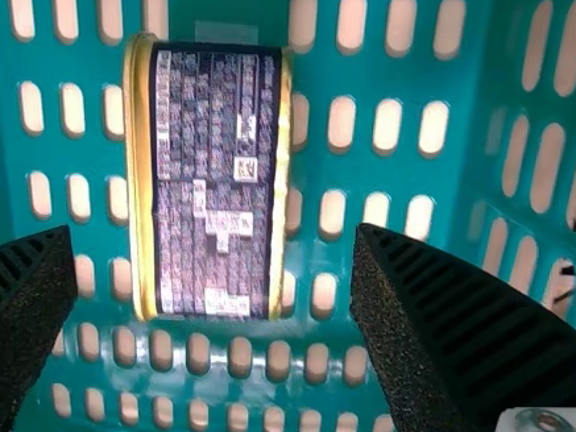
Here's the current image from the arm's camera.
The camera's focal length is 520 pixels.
Prompt: Let me know whether the can exceeds 4 inches in width. (yes/no)
Response: no

Prompt: How long is the can, as best you can tell? (Unit: inches)
Response: 3.5

Prompt: what is distance of the can to the camera
(Unit: inches)
Response: 6.3

